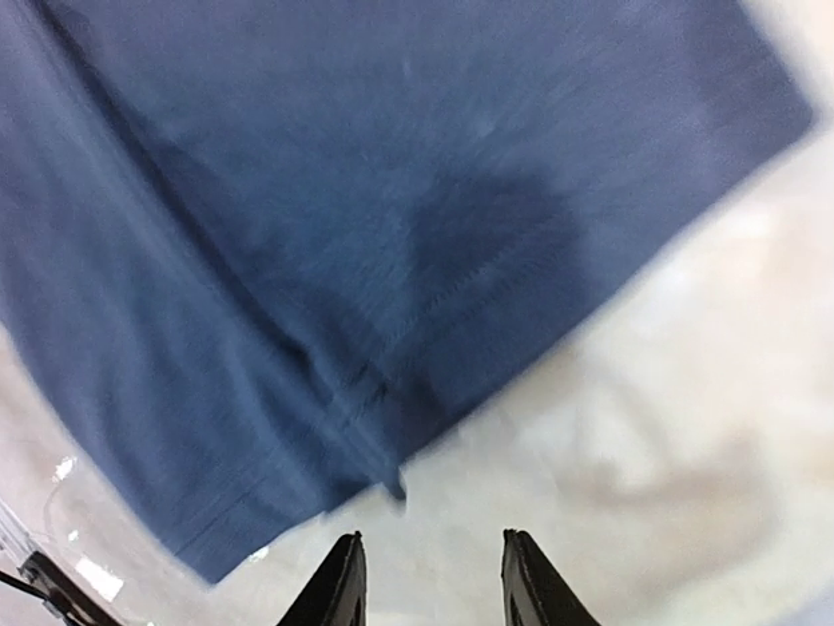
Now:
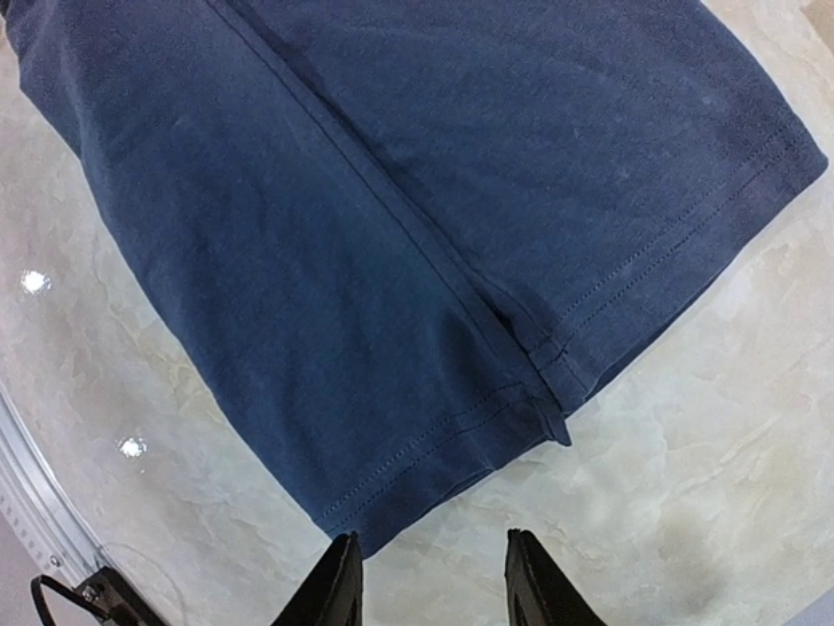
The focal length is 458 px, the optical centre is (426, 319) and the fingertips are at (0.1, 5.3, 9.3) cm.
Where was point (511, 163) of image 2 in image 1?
[316, 124]
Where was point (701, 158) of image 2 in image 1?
[614, 98]
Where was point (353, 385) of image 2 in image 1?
[168, 409]
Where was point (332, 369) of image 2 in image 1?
[144, 391]
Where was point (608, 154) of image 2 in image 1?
[460, 99]
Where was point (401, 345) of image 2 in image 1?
[209, 365]
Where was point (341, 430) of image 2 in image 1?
[162, 458]
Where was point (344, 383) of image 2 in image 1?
[158, 406]
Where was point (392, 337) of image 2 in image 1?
[199, 355]
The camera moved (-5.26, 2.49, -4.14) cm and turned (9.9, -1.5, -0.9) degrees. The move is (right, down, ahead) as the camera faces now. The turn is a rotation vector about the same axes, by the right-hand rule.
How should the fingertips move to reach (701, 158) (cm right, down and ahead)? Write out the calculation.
In image 1: (614, 98)
Lens distortion: too large to triangulate
Depth by eye ≈ 13.9 cm
Right of the camera ≈ 10.0 cm
Down from the camera ≈ -5.9 cm
From the fingertips = (right, down, depth) − fingertips = (10.0, -5.9, 13.9) − (0.1, 5.3, 9.3) = (9.9, -11.2, 4.6) cm
Between the fingers? no
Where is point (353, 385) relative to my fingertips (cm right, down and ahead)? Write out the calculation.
In image 1: (168, 409)
Lens distortion: too large to triangulate
Depth by eye ≈ 16.7 cm
Right of the camera = (x − centre x) × depth ÷ focal length = (353 − 426) × 16.7 ÷ 458 = -2.7 cm
Down from the camera = (y − centre y) × depth ÷ focal length = (385 − 319) × 16.7 ÷ 458 = 2.4 cm
From the fingertips = (right, down, depth) − fingertips = (-2.7, 2.4, 16.7) − (0.1, 5.3, 9.3) = (-2.8, -2.9, 7.4) cm
Between the fingers? no
